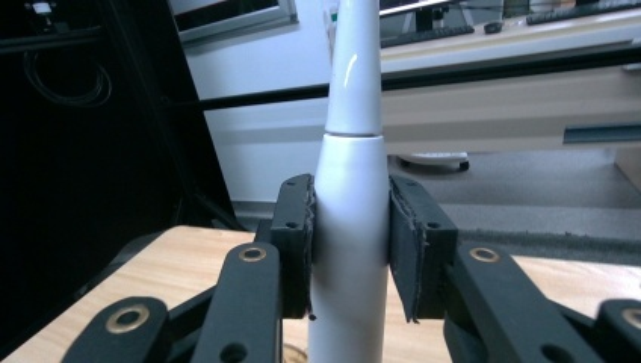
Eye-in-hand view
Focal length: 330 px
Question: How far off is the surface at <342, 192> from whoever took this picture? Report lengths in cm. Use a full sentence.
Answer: The surface at <342, 192> sits 9 cm from the camera.

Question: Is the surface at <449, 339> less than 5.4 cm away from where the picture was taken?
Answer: No.

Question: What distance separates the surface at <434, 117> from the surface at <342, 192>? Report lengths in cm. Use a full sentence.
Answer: The distance separating the surface at <434, 117> and the surface at <342, 192> is roughly 125 cm.

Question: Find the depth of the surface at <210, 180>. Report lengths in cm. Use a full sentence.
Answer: From the viewpoint of this photo, the surface at <210, 180> is 162 cm away.

